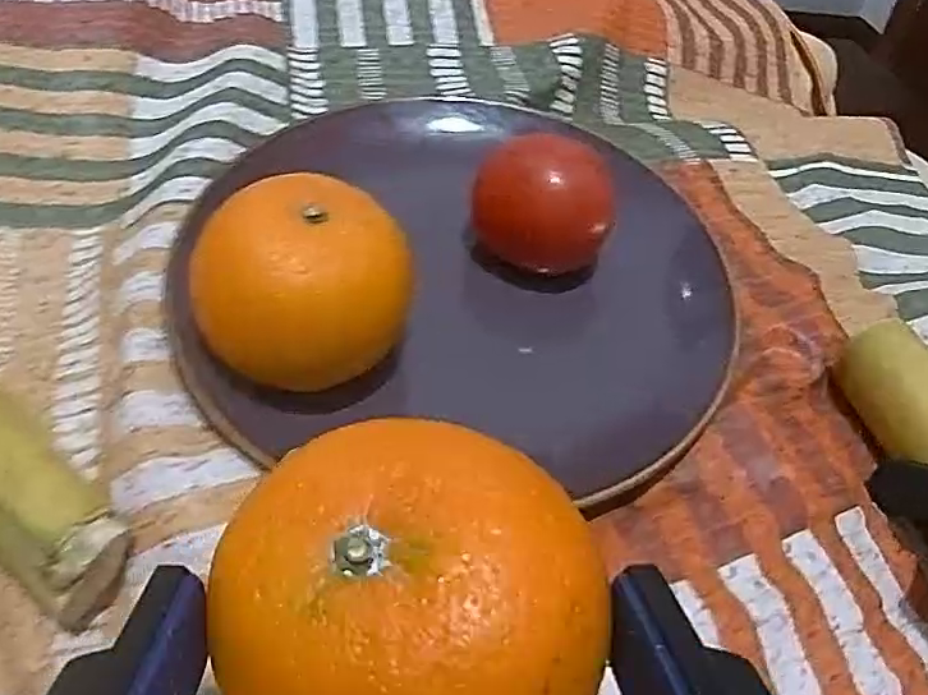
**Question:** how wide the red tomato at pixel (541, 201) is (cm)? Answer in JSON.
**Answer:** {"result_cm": 5.0}

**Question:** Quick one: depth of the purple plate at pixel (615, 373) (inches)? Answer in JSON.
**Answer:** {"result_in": 9.8}

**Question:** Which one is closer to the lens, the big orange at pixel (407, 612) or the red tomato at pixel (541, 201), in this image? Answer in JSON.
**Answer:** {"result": "big orange"}

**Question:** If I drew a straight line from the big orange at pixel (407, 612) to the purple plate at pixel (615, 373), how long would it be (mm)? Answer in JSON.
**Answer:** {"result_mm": 166}

